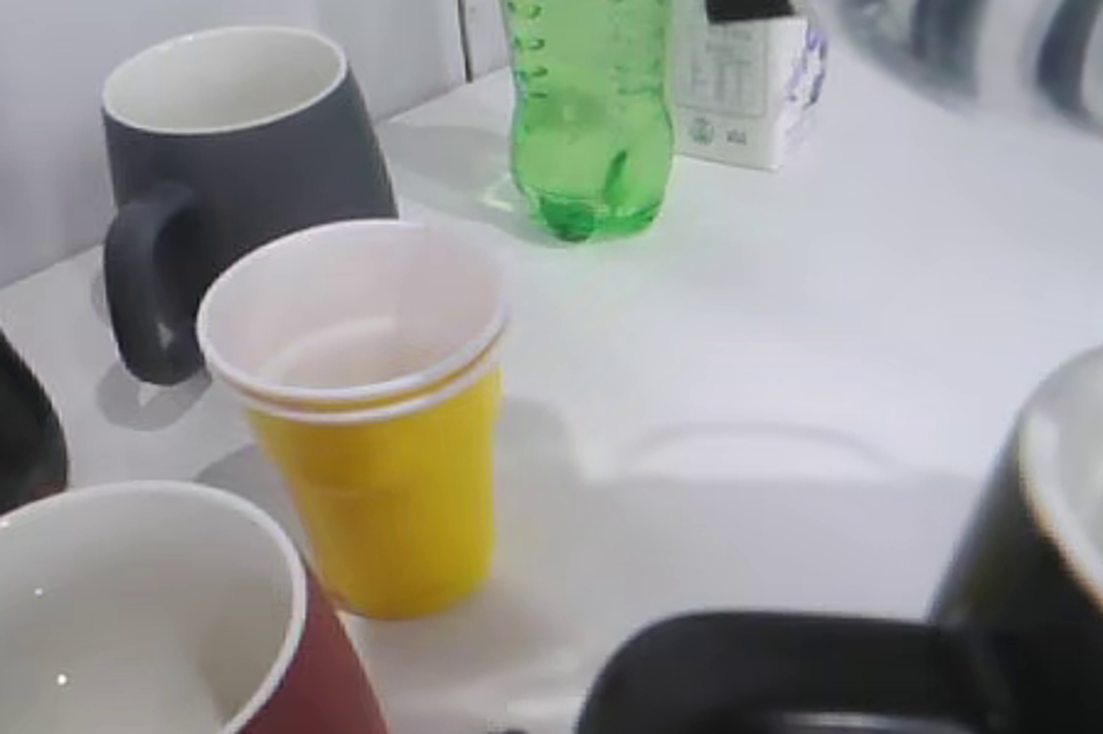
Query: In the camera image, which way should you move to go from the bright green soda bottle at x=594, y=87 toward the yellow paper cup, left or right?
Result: left
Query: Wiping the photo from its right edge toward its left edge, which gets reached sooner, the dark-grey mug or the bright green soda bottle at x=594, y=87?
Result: the bright green soda bottle
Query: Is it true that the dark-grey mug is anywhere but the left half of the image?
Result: no
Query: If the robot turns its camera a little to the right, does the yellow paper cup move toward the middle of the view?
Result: no
